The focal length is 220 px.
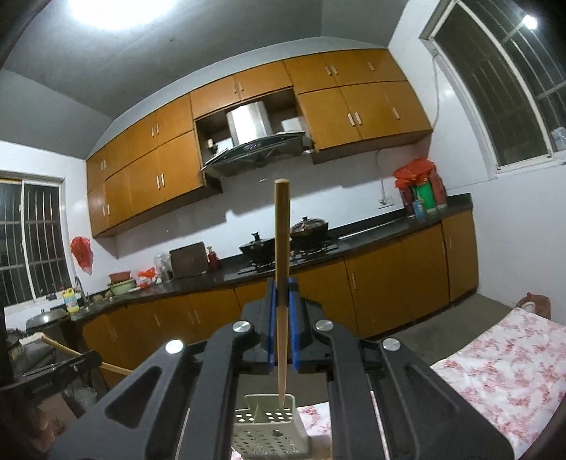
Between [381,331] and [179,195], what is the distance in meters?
1.922

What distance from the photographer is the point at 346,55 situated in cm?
147.6

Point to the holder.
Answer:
(271, 430)

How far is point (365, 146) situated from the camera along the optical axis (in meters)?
1.691

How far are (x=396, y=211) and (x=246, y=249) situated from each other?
1.398m

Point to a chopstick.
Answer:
[282, 248]

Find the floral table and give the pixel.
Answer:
[502, 357]

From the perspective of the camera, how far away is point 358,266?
134.4 centimetres

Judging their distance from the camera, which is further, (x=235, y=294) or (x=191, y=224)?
(x=191, y=224)

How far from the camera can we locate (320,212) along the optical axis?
1.922 meters

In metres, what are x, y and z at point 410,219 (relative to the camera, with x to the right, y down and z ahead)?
(1.080, -0.096, 1.602)

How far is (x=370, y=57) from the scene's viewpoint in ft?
4.777

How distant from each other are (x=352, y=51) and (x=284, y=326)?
2.331 meters

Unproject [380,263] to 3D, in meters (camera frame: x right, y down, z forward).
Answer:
(0.658, 0.216, 1.329)

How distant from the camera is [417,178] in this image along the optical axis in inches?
62.54

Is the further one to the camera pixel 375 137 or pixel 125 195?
pixel 125 195

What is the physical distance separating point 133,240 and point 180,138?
1.358 metres

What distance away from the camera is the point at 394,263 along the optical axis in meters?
1.319

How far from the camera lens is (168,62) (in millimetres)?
1383
